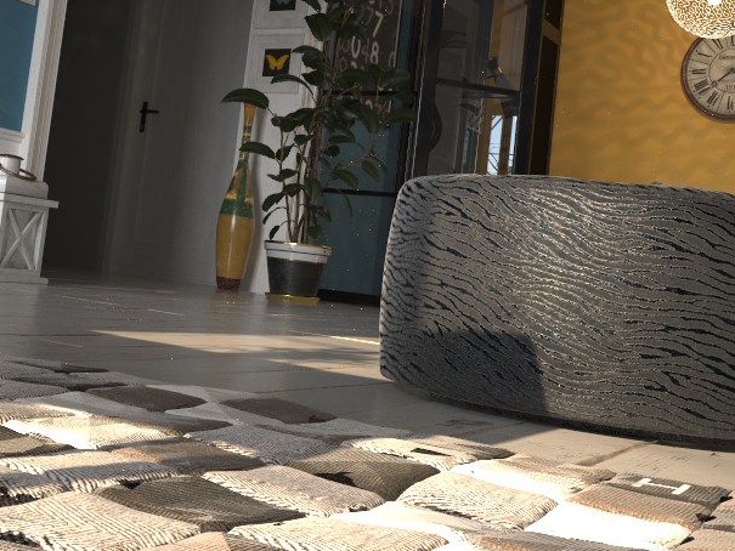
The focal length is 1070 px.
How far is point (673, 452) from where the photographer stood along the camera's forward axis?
1.41 m

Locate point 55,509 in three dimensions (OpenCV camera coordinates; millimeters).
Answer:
(-182, 135, 636)

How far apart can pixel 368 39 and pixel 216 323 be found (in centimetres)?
360

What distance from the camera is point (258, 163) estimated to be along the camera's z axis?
20.7 ft

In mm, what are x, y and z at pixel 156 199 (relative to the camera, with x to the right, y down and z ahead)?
(-1409, -505, 7106)

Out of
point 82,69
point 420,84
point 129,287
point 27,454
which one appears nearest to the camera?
point 27,454

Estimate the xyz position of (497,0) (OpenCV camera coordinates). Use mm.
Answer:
(689, -1453, 5602)

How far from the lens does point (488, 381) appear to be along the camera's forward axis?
4.87 feet

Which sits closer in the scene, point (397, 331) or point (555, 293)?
point (555, 293)

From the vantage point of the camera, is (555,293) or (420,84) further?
(420,84)

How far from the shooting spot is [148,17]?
7210mm

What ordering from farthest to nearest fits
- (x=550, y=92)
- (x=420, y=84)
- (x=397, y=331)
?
(x=550, y=92), (x=420, y=84), (x=397, y=331)

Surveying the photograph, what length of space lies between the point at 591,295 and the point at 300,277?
406 cm

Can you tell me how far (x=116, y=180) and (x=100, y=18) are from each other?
115 cm

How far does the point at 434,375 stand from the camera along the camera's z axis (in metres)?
1.55

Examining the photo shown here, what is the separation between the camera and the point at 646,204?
142 cm

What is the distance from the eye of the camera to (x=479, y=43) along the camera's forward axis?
5.58m

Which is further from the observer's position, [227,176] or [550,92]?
[550,92]

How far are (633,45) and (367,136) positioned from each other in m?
3.00

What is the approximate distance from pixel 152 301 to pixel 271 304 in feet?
3.79

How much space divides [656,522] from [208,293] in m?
4.52

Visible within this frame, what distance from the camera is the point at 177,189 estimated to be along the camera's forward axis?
7028 millimetres

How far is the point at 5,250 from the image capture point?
13.0 feet
